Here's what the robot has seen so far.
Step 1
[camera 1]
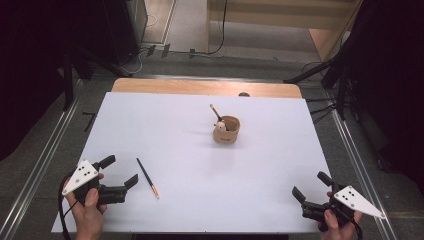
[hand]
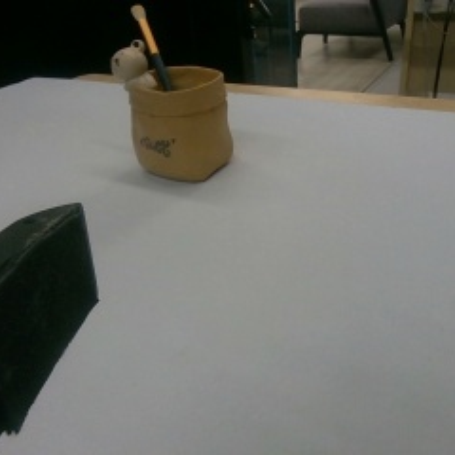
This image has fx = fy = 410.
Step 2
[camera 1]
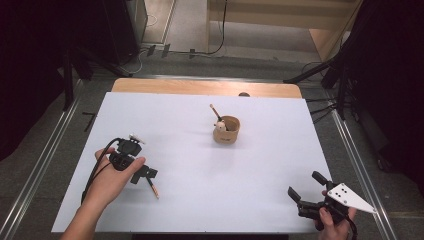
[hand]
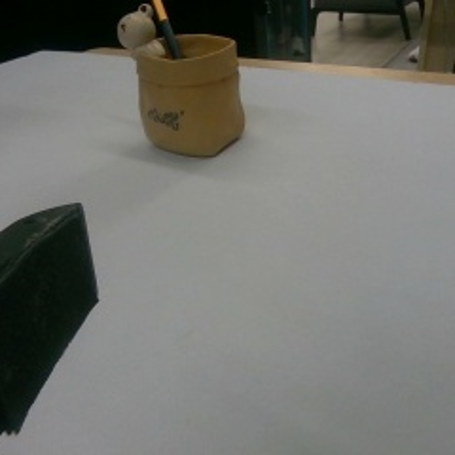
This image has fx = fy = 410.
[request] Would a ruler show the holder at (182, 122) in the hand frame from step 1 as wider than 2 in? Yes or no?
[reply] yes
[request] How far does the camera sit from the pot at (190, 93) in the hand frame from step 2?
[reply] roughly 11.7 in
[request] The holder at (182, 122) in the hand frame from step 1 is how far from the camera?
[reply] roughly 12.4 in
